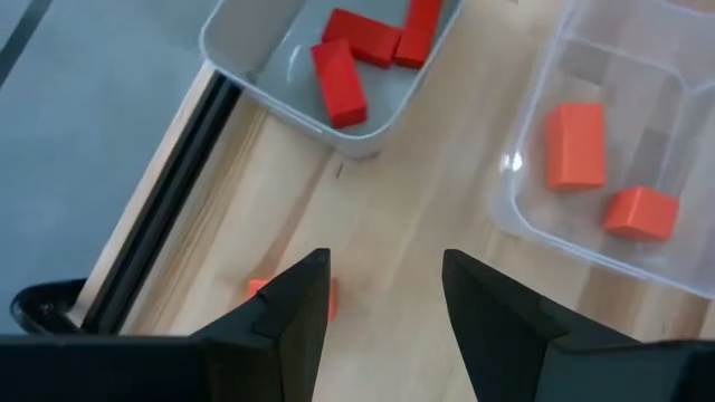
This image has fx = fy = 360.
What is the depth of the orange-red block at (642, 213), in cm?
25.6
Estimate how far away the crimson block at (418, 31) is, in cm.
28.8
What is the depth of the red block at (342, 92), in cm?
27.5
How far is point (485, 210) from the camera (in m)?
0.287
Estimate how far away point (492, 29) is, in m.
0.306
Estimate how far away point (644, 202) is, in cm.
24.9
